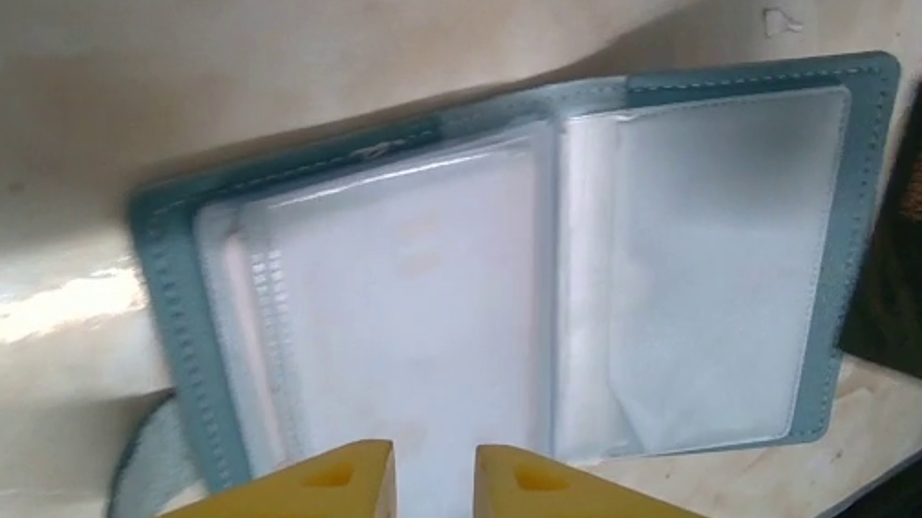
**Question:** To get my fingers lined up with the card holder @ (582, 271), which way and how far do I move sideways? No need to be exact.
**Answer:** right by 0.03 meters

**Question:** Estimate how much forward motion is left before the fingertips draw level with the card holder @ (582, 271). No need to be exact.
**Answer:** 0.07 meters

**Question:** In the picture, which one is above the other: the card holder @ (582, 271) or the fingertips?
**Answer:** the card holder @ (582, 271)

